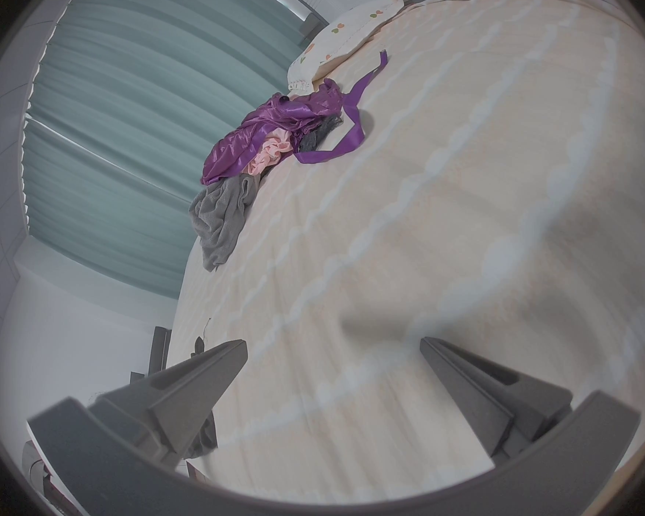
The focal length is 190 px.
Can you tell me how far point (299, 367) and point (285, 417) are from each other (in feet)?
0.163

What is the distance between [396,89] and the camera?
16.8 centimetres

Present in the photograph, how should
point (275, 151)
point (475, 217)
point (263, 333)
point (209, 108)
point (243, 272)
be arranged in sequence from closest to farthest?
1. point (475, 217)
2. point (263, 333)
3. point (243, 272)
4. point (275, 151)
5. point (209, 108)

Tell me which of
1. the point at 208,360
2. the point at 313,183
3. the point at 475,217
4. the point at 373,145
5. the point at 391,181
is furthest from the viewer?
the point at 313,183

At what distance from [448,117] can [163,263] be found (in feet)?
8.715

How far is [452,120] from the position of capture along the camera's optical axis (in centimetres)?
10.9

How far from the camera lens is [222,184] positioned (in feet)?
1.254

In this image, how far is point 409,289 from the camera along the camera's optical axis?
0.337 ft

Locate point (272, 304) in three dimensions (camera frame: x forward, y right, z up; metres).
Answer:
(0.202, -0.054, -0.051)

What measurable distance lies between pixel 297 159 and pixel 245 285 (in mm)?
222

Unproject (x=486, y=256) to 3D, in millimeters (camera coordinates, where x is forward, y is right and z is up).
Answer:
(76, 82, 0)

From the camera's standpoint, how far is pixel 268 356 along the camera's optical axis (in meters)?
0.178

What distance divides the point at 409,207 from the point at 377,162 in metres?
0.064

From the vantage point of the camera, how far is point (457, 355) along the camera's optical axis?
0.205 feet

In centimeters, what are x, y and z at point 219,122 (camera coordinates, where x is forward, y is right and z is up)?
(111.5, -76.8, 98.5)

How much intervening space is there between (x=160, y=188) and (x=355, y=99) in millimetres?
1856

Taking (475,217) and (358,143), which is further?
(358,143)

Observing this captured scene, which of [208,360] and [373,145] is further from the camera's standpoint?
[373,145]

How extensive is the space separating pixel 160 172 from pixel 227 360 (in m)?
1.880

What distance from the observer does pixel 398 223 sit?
0.400 feet

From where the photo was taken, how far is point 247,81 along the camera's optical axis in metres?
0.968

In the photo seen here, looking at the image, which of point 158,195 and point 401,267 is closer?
point 401,267

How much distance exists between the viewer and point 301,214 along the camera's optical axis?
22.2cm
